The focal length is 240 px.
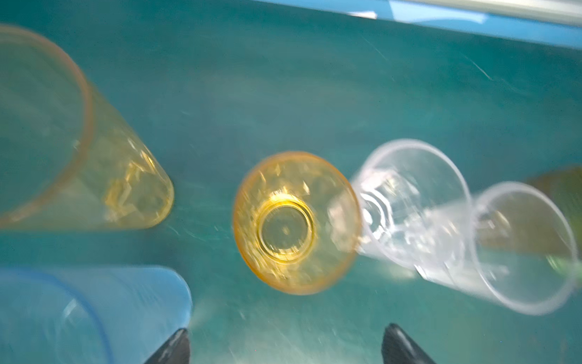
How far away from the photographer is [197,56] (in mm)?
269

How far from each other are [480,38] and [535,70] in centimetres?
8.2

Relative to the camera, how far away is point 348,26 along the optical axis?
0.305 metres

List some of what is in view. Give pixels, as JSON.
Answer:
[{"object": "amber glass", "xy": [295, 223]}]

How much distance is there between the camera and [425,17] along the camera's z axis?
12.39 inches

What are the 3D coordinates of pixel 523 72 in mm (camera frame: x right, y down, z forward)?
(300, -131, 324)

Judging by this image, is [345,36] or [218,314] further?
[345,36]

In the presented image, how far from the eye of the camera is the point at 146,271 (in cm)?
21.2

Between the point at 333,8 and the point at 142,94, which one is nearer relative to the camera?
the point at 142,94

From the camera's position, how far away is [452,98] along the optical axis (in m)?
0.301

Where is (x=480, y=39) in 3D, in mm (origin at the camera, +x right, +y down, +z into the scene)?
(247, -172, 328)

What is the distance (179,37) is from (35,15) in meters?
0.145

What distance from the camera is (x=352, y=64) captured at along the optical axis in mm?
293

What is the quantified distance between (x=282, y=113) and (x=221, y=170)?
8.9 cm

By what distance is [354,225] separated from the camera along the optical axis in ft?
0.513

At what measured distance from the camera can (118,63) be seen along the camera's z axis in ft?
0.836

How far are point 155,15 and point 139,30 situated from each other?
0.025 m

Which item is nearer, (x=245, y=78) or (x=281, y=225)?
(x=281, y=225)
